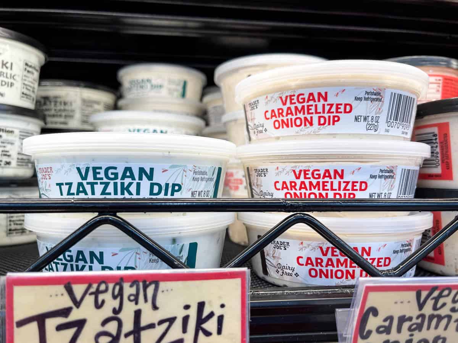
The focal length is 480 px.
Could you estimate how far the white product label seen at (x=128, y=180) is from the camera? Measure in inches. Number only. 10.4
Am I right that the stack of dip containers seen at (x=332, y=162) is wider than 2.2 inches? yep
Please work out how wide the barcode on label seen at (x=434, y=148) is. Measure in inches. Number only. 0.6
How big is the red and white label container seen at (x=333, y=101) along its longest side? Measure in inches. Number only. 4.4
